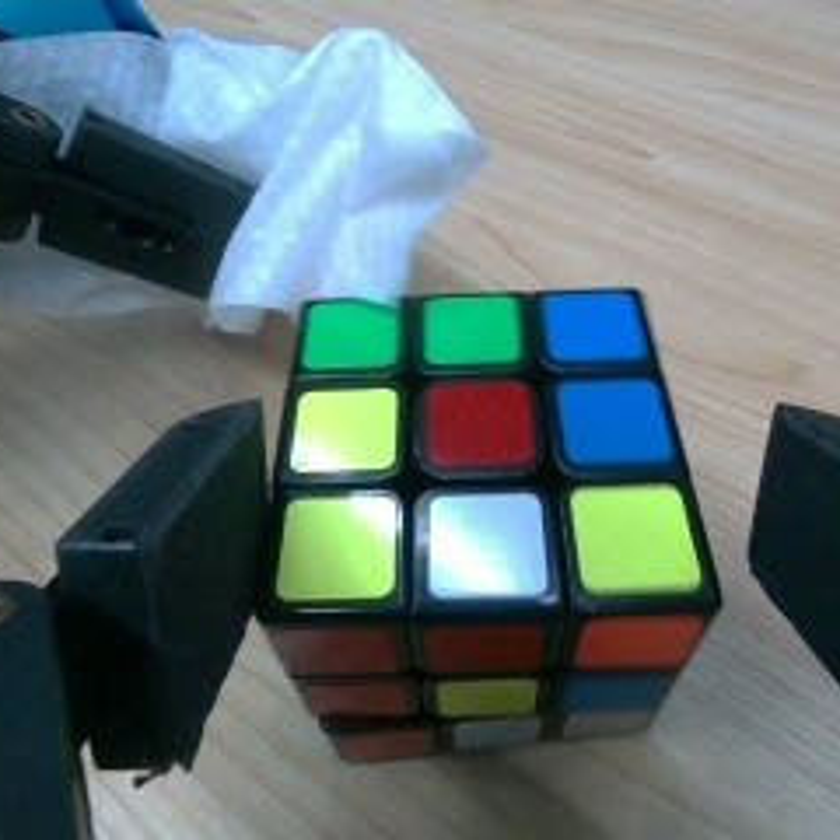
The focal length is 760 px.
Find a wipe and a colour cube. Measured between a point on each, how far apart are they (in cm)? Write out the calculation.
Wipe: at (330, 124), depth ~ 12.8 cm
Colour cube: at (491, 593), depth ~ 7.7 cm
Gap across the image ~ 7.1 cm
Depth gap = 12.8 - 7.7 = 5.1 cm
Straight-line distance = sqrt(gap across the image**2 + depth gap**2) = sqrt(7.1**2 + 5.1**2) = 8.7 cm
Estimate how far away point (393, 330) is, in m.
0.10
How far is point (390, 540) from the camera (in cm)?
8.1
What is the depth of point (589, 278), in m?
0.20
